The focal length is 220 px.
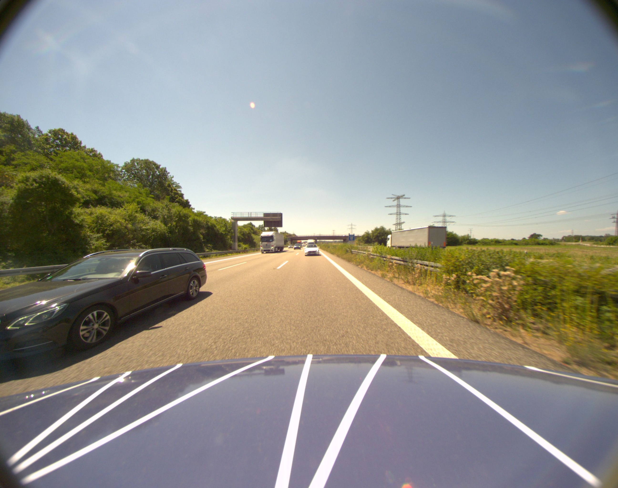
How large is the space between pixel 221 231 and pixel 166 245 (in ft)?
42.9

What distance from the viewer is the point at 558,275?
367 centimetres

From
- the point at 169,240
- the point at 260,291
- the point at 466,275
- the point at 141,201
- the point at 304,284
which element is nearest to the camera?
the point at 466,275

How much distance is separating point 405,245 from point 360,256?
81.2 ft

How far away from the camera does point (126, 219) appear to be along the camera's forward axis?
2319 centimetres

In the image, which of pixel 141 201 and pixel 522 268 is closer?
pixel 522 268

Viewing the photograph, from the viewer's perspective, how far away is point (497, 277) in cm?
475

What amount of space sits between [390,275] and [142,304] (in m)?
8.39

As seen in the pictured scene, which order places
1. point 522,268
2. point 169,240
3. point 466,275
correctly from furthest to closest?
point 169,240 → point 466,275 → point 522,268

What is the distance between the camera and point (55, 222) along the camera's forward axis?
48.4ft

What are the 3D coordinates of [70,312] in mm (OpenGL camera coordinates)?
(-3551, -983, -3214)

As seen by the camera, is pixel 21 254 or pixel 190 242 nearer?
pixel 21 254

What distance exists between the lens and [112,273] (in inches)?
214

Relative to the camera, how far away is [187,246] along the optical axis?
29.9 m

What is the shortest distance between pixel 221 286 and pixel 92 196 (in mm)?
25036

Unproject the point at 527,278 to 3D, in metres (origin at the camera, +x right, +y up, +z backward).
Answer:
(4.01, -0.59, -4.00)

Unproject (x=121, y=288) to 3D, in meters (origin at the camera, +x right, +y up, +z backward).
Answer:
(-3.44, -0.77, -3.97)

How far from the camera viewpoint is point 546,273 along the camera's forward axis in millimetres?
4123

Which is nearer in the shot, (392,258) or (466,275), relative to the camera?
(466,275)

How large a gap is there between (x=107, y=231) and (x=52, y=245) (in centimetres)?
496

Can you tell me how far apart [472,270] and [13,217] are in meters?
23.3

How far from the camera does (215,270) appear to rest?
47.4 feet

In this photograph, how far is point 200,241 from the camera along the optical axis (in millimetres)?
33803
